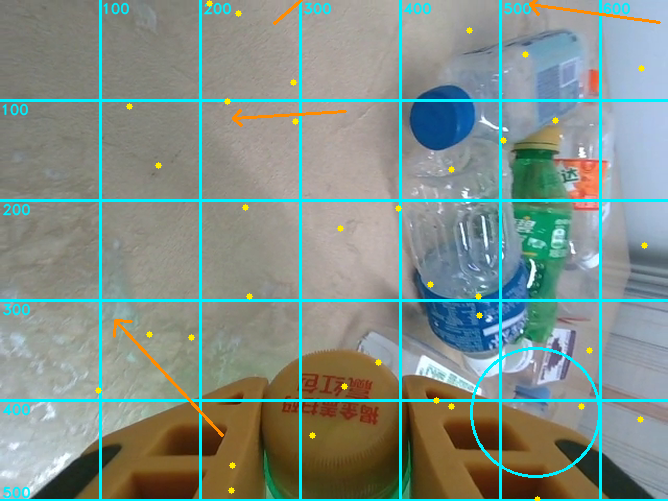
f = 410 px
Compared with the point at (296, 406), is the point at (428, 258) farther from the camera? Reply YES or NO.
YES.
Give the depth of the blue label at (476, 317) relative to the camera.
About 0.237 metres.
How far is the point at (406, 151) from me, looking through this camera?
About 0.246 metres.
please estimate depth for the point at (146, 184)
About 0.147 metres.
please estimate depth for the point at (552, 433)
About 0.065 metres.
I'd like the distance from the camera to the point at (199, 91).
About 0.155 metres.
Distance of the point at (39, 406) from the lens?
About 0.135 metres.
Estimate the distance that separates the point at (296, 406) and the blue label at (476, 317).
About 0.185 metres.
